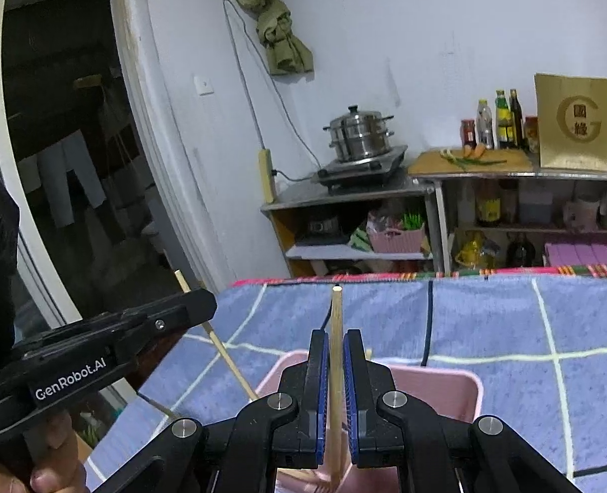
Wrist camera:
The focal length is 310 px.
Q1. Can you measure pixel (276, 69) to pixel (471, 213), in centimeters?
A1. My estimate is 118.3 centimeters.

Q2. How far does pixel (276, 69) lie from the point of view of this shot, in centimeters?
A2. Close to 139.1 centimeters.

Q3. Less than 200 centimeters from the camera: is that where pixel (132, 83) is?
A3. yes

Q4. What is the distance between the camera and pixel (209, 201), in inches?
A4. 45.0 inches or so.

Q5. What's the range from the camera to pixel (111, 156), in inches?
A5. Pixel (111, 156) sits about 100.6 inches away.

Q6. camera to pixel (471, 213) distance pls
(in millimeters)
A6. It's 1223 millimeters away.

